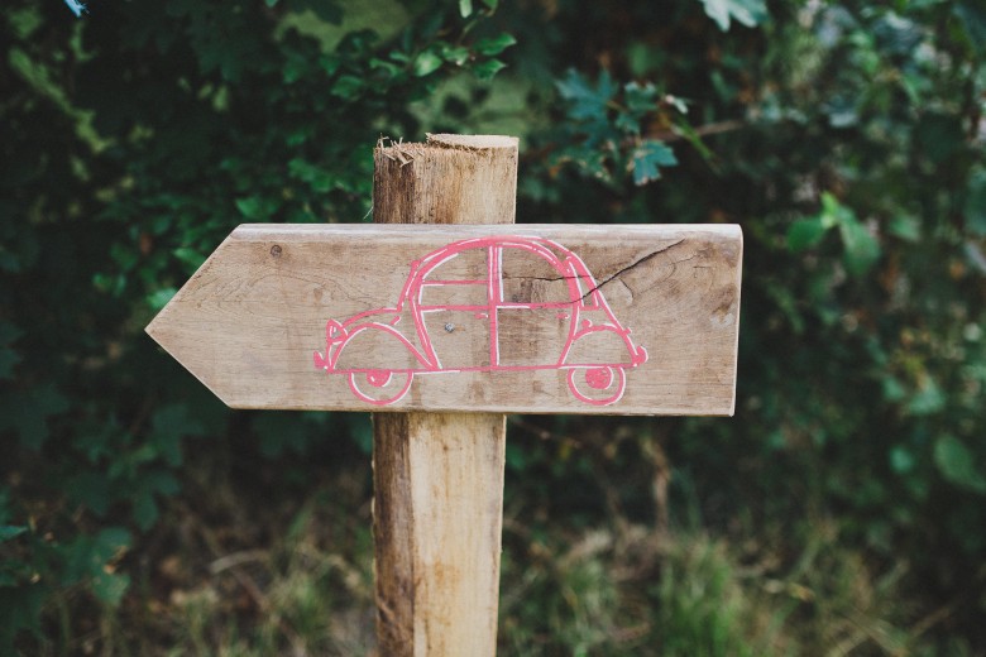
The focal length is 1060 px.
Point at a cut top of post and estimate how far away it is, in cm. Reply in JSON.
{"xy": [446, 181], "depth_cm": 82.6}
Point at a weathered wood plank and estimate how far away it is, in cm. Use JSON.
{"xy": [467, 316], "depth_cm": 80.6}
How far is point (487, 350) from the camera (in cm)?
81.2
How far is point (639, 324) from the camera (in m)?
0.81
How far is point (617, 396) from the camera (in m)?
0.82
